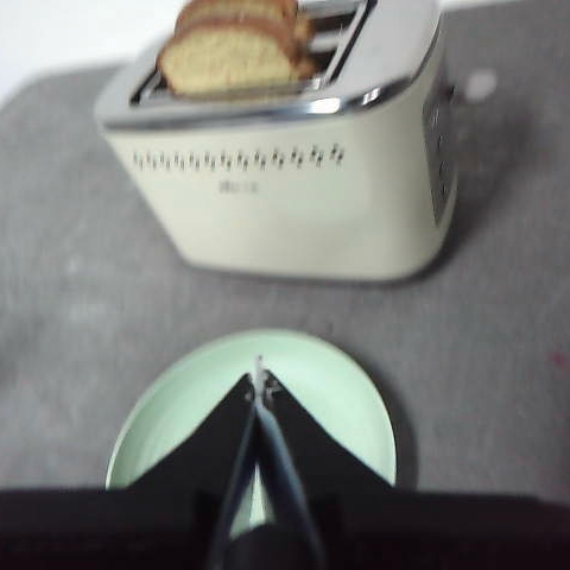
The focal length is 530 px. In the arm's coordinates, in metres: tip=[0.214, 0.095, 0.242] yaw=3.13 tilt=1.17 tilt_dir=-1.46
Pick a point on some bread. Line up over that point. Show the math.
Bread: at (216, 54)
Spot straight below the gripper: below the picture
Offset right in the picture ≈ -0.036 m
Offset up in the picture ≈ 0.287 m
Picture right, in the arm's axes = (cos(yaw), sin(yaw)) = (cos(3.13), sin(3.13)) = (-1.000, 0.012)
Picture up, in the arm's axes = (-sin(yaw), cos(yaw)) = (-0.012, -1.000)
Move = offset right · picture right + offset up · picture up = -0.036 · (-1.000, 0.012) + 0.287 · (-0.012, -1.000) = (0.033, -0.287) m
Goal = tip + move = (0.214, 0.095) + (0.033, -0.287) = (0.247, -0.192) m
Length of the move = √(0.033² + (-0.287)²) = 0.289 m
Lined up to begin with (within 0.02 m)? 0.289 ≥ 0.02, so no
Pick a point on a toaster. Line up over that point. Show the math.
Toaster: at (322, 177)
Spot straight below the gripper: below the picture
Offset right in the picture ≈ 0.016 m
Offset up in the picture ≈ 0.219 m
Picture right, in the arm's axes = (cos(yaw), sin(yaw)) = (cos(3.13), sin(3.13)) = (-1.000, 0.012)
Picture up, in the arm's axes = (-sin(yaw), cos(yaw)) = (-0.012, -1.000)
Move = offset right · picture right + offset up · picture up = 0.016 · (-1.000, 0.012) + 0.219 · (-0.012, -1.000) = (-0.019, -0.219) m
Goal = tip + move = (0.214, 0.095) + (-0.019, -0.219) = (0.195, -0.124) m
Length of the move = √((-0.019)² + (-0.219)²) = 0.220 m
Lined up to begin with (within 0.02 m)? 0.220 ≥ 0.02, so no
